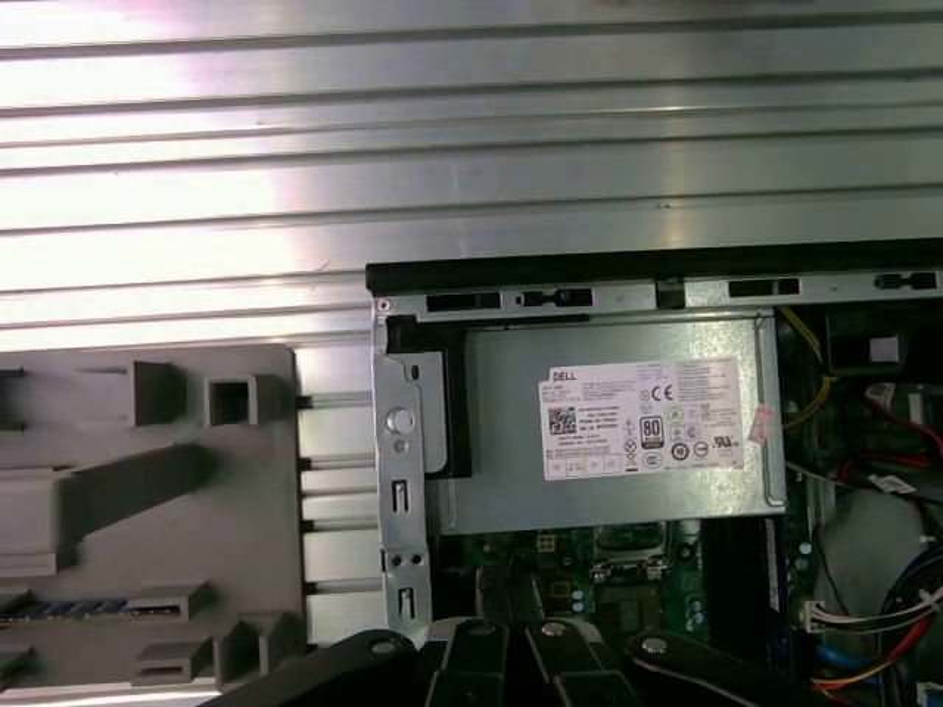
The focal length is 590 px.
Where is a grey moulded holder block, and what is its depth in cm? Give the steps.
Position in the image: (251, 398)
Edge pixels: (203, 401), (283, 398)
Size in pixels = sqrt((283 - 203)^2 + (401 - 398)^2) = 80 px
Real size ≈ 4.9 cm
Distance from the camera = focal length * real size / size in pixels = 590 * 4.9 / 80 = 36.1 cm
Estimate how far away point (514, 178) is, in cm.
38.5
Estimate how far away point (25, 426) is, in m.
0.37
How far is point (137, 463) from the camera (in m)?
0.30
